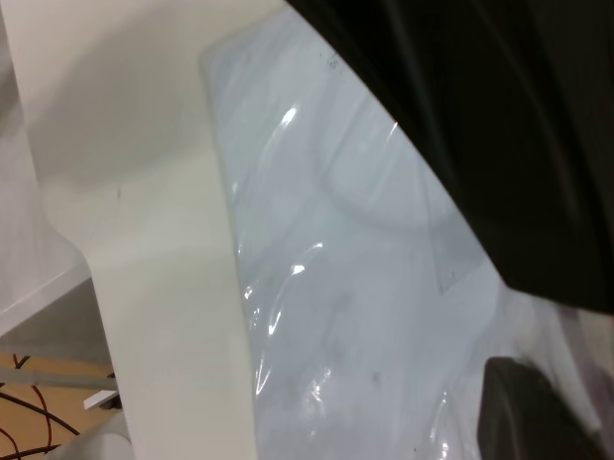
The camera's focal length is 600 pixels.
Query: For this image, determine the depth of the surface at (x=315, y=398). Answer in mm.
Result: 278 mm from the camera.
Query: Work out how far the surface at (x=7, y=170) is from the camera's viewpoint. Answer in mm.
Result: Close to 863 mm.
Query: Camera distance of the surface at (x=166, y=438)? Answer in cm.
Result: Approximately 31.6 cm.
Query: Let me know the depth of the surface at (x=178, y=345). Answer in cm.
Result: I'd say 32.8 cm.
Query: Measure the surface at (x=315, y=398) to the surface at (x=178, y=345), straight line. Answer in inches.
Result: ~3.6 in
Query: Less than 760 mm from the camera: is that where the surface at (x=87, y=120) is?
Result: Yep
